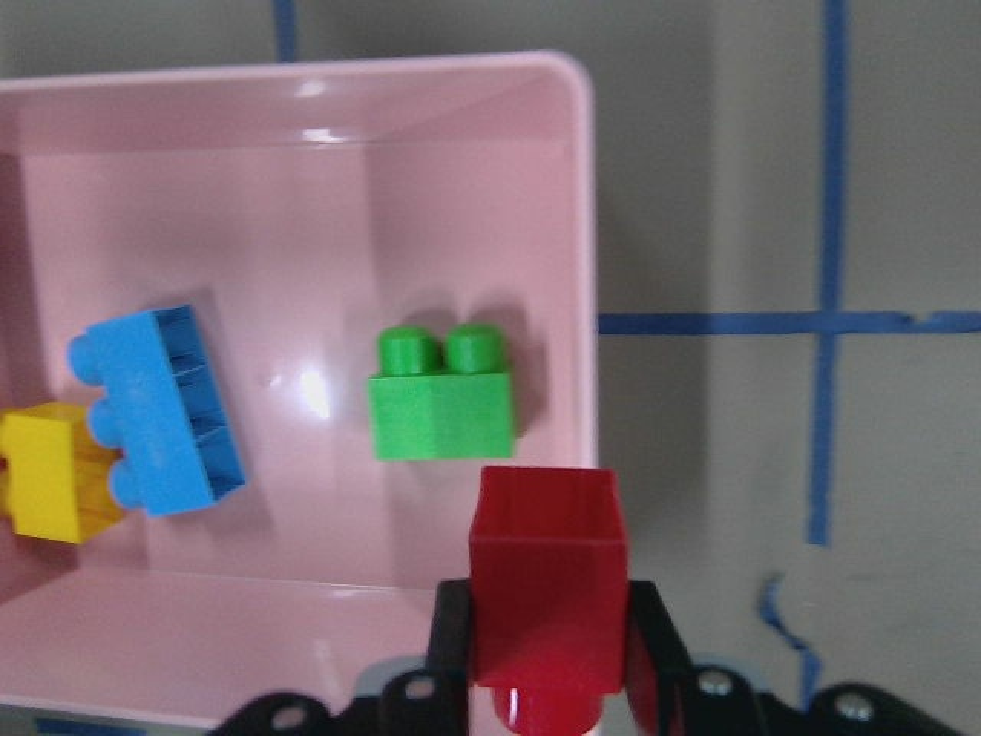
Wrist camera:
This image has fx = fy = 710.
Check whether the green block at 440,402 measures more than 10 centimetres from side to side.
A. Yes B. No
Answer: B
